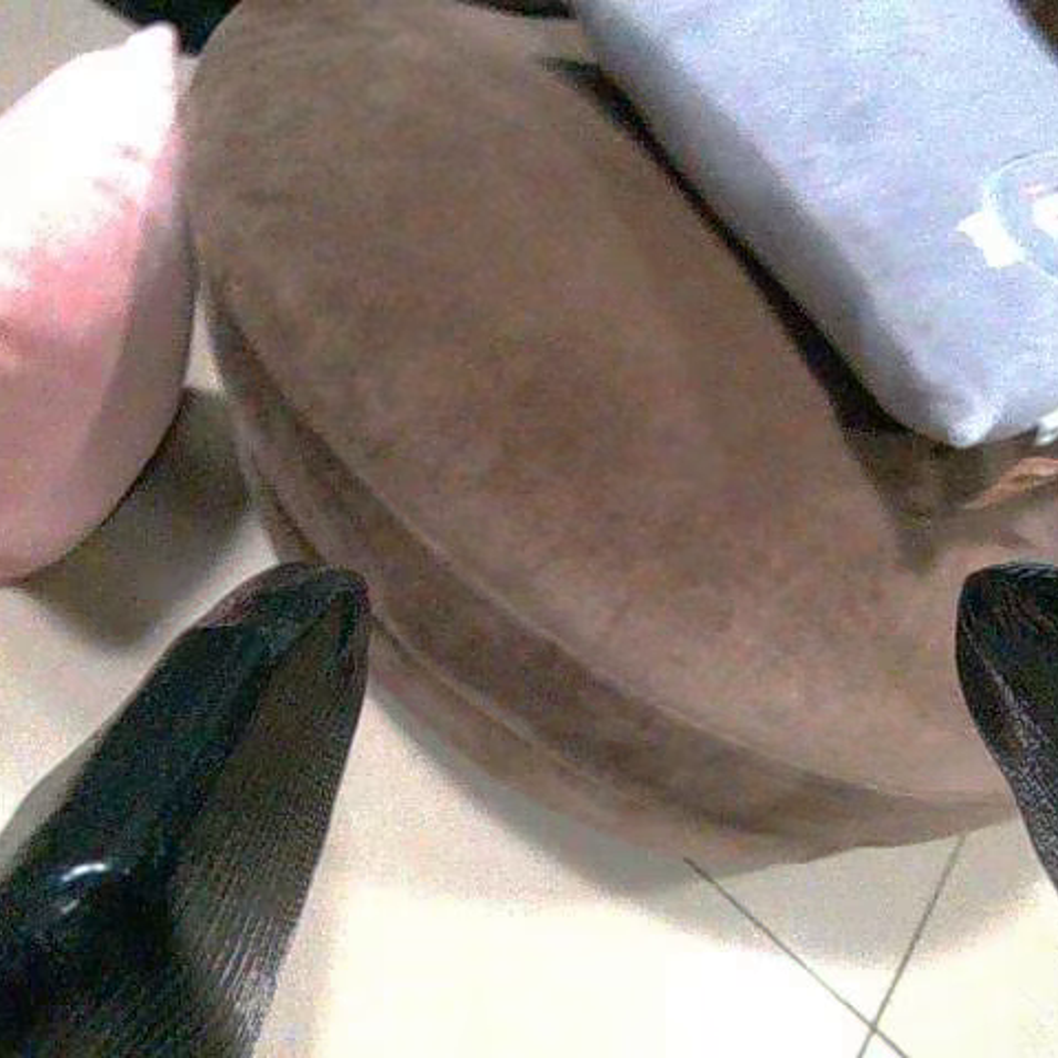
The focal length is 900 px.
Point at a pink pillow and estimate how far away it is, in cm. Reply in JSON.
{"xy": [45, 307], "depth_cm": 49.5}
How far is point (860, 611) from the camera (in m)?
0.43
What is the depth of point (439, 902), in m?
0.66
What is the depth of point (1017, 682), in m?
0.09
